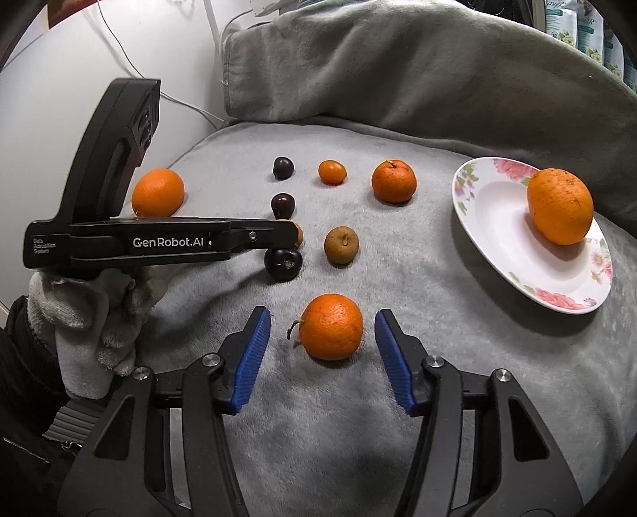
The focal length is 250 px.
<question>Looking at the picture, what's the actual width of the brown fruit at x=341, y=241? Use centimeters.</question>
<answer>2.5 centimeters or so.</answer>
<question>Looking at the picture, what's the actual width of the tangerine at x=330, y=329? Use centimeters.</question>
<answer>3.4 centimeters or so.</answer>
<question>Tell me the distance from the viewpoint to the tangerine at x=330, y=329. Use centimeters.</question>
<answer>The camera is 11.5 centimeters from the tangerine at x=330, y=329.</answer>
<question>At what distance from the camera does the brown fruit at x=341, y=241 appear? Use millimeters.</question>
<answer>That's 170 millimeters.</answer>
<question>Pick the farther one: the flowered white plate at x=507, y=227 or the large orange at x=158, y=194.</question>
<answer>The large orange sits farther back.</answer>
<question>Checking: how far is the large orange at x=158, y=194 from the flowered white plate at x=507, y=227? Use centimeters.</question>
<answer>Just about 36.4 centimeters.</answer>
